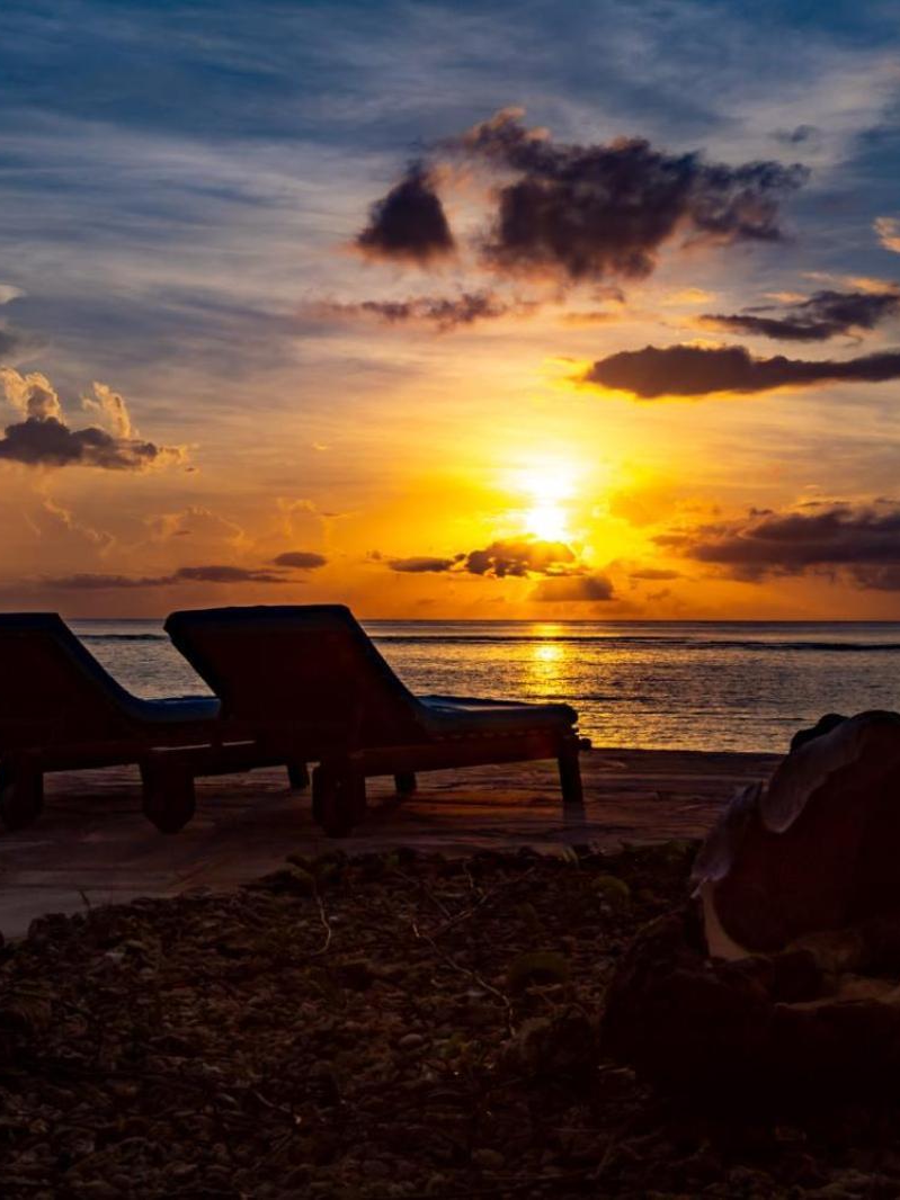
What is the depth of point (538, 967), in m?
4.164
